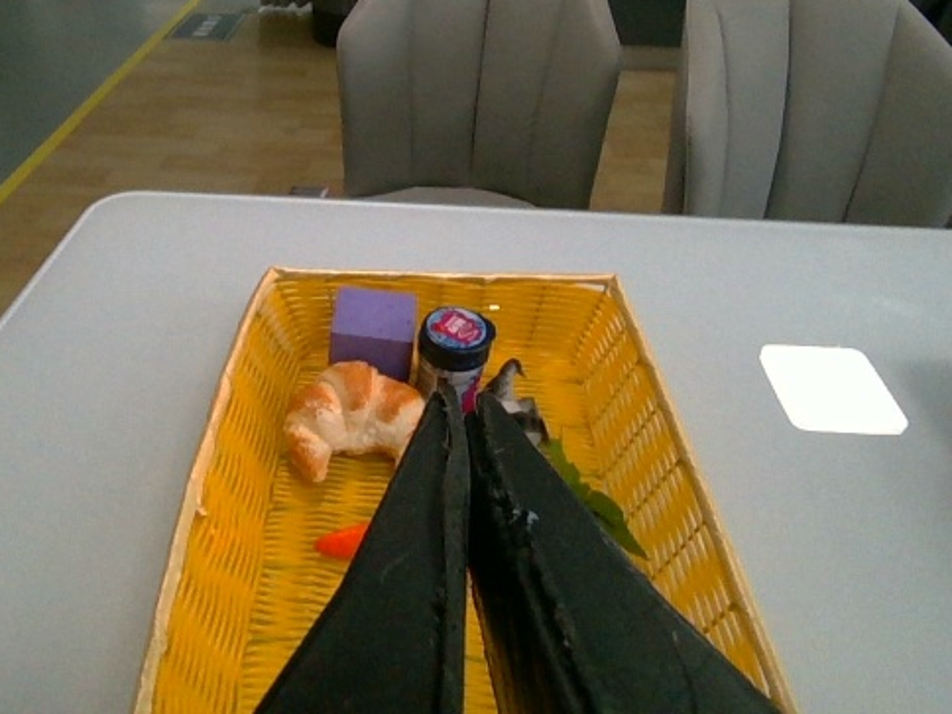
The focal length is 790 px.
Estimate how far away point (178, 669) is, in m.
0.350
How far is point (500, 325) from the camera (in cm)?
61.7
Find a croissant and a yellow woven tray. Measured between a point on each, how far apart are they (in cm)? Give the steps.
Croissant: pixel (355, 410), depth: about 50.7 cm
Yellow woven tray: pixel (244, 587), depth: about 42.8 cm
Gap across the image: about 10.0 cm
Depth gap = 50.7 - 42.8 = 7.9 cm
Straight-line distance = sqrt(gap across the image^2 + depth gap^2) = sqrt(10.0^2 + 7.9^2) = 12.7 cm
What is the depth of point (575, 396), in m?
0.581
